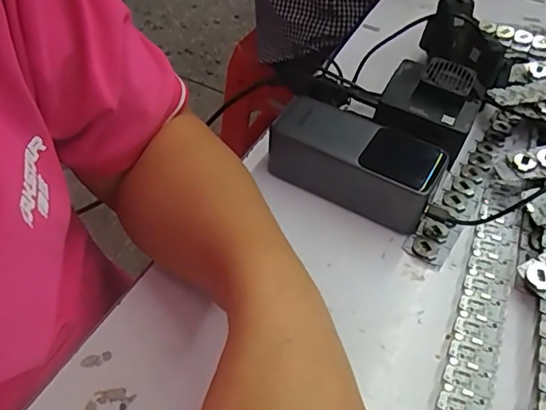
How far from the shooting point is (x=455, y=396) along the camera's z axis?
0.306m

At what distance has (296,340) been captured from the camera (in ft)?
0.722

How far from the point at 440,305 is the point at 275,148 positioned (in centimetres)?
17.1

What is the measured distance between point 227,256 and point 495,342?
0.191 meters

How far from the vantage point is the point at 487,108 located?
0.471 m

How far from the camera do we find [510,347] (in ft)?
1.082

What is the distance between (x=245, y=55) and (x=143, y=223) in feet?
2.470

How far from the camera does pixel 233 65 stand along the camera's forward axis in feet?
3.498

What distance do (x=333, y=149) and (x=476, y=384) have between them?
18.1cm

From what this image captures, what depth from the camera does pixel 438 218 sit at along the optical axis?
0.378 meters

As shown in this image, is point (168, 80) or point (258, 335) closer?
point (258, 335)

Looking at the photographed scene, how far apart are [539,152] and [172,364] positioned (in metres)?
0.324

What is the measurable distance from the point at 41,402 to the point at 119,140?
16.3cm

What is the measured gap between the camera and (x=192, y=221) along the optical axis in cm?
29.2

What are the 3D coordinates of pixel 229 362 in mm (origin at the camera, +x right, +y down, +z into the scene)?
(-19, 68, 219)

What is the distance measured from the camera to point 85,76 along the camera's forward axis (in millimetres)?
283

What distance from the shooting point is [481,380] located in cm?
31.2

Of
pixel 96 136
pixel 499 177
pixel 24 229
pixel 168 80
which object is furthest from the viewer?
pixel 499 177

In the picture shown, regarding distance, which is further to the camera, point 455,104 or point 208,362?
point 455,104

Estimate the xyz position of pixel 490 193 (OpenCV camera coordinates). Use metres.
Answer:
(0.176, -0.009, 0.414)

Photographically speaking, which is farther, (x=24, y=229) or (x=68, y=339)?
(x=68, y=339)

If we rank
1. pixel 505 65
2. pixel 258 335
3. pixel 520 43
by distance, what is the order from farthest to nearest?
pixel 520 43 > pixel 505 65 > pixel 258 335

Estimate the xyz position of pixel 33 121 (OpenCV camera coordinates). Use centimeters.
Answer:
(-12.7, -4.4, 27.1)
